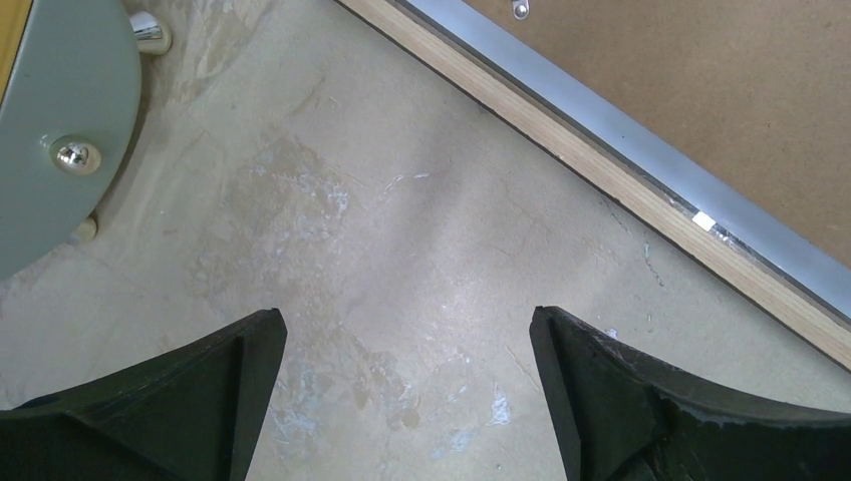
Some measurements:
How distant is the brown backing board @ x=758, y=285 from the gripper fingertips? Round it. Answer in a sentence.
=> The gap from the gripper tips to the brown backing board @ x=758, y=285 is around 20 cm.
